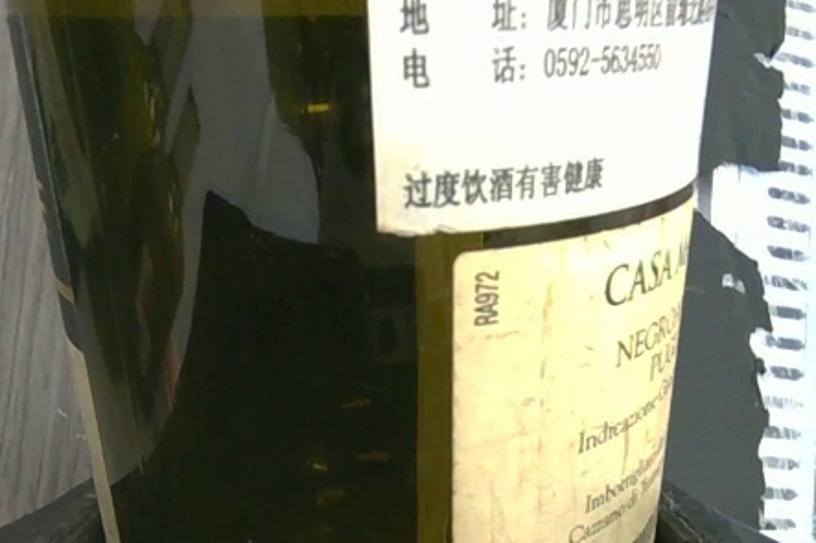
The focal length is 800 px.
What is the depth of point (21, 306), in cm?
23.1
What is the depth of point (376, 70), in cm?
5.8
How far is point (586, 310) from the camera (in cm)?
7.1
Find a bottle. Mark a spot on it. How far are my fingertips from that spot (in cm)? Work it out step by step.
Where the fingertips would meet: pixel (384, 465), depth ≈ 14.9 cm
Bottle: pixel (361, 116), depth ≈ 5.9 cm
Forward = object depth - fingertip depth = 5.9 - 14.9 = -9.0 cm
Right of the fingertips ≈ 0.0 cm
Down from the fingertips ≈ -3.6 cm
Total distance = √(forward² + right² + down²) = √((-9.0)² + 0.0² + (-3.6)²) = 9.7 cm
